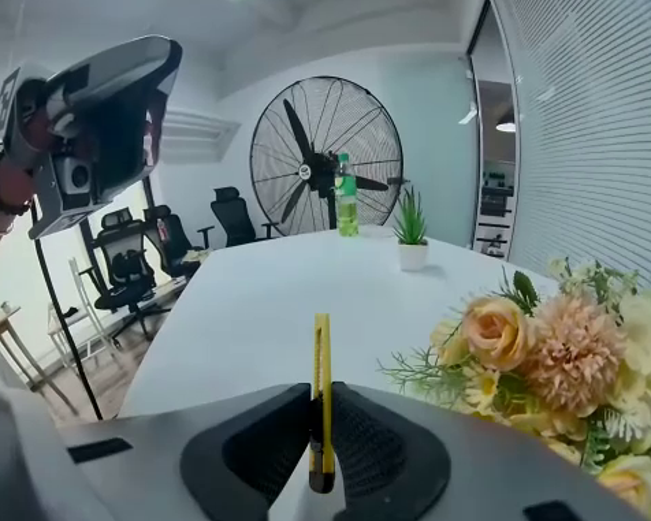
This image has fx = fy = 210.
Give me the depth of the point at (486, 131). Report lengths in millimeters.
About 1593 millimeters
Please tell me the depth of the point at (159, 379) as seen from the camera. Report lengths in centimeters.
About 14.9 centimeters
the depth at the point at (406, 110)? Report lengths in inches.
About 68.1 inches
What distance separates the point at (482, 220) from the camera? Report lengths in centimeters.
About 193.3 centimeters
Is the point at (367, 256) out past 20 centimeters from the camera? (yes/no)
Yes
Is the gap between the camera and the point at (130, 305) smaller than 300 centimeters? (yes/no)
Yes
